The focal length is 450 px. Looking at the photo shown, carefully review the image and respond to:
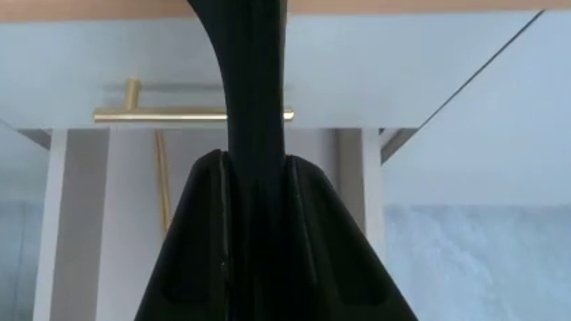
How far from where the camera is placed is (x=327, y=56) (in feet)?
1.06

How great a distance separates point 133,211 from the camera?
58.9 centimetres

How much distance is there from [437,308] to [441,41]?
78.9 cm

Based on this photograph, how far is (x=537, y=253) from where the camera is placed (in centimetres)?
101.0

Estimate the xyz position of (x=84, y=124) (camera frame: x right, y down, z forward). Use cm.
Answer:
(-19.8, -3.5, 42.4)

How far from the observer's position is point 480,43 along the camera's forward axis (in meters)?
0.33

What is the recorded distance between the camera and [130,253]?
1.893 feet

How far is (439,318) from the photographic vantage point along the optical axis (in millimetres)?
970

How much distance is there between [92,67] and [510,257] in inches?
37.69

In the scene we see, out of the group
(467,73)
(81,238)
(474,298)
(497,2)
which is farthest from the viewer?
(474,298)

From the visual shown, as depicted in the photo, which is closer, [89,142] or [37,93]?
[37,93]

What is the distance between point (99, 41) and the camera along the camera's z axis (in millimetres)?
280

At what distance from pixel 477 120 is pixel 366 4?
0.28 m

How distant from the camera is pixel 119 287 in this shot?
1.842 feet

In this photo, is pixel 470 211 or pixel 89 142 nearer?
pixel 89 142

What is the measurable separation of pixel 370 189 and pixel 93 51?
31.7 centimetres

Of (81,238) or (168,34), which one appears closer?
(168,34)

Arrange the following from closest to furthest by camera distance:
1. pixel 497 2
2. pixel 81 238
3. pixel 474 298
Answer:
pixel 497 2 → pixel 81 238 → pixel 474 298

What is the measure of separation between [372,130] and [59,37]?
347mm

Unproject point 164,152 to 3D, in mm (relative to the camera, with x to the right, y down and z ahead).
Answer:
(-167, -11, 607)

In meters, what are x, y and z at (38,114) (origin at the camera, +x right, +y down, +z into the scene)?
(-0.228, -0.044, 0.393)

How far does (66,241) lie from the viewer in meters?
0.45

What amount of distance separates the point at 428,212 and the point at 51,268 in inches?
31.57
